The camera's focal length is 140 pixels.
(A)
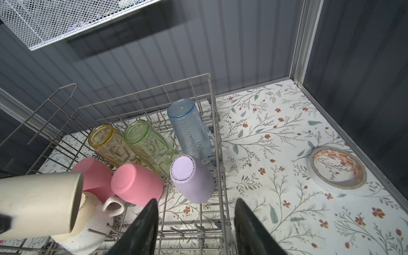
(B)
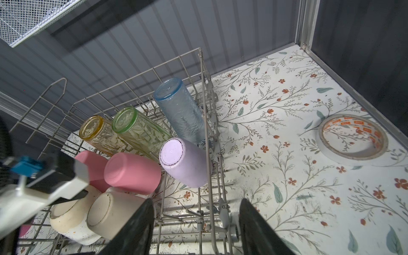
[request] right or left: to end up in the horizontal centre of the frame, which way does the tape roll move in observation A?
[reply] Left.
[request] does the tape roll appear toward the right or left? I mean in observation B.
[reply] Right.
